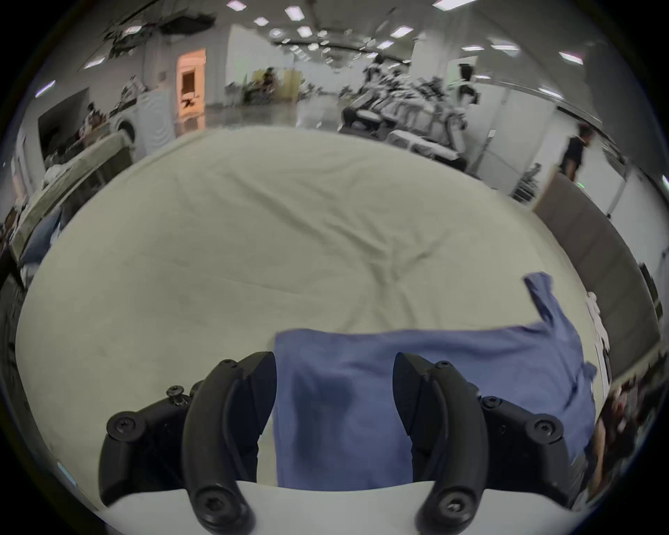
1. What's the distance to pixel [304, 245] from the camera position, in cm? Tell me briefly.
Roughly 22.6 centimeters from the viewpoint.
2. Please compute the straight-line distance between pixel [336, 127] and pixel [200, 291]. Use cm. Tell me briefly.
368.8 centimeters
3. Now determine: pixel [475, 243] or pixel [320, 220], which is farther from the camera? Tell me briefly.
It's pixel [475, 243].
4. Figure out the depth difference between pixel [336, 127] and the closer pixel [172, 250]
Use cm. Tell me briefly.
Pixel [336, 127] is farther by 270.4 centimeters.
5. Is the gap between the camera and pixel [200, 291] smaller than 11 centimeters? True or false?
False
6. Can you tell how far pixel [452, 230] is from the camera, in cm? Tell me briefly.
About 31.3 centimeters.
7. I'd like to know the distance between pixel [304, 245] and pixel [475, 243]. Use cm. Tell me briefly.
Just about 30.6 centimeters.
